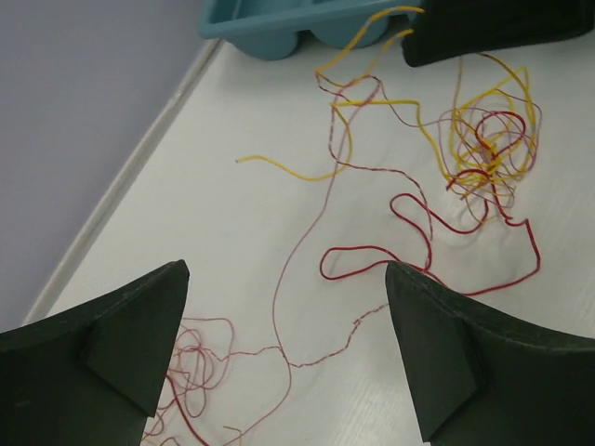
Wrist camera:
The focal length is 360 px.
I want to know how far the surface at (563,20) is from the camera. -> 14.7 cm
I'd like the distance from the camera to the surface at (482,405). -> 7.4 cm
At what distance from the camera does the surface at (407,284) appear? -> 12.3 cm
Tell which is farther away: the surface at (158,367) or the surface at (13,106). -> The surface at (13,106)
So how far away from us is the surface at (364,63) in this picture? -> 47.6 cm
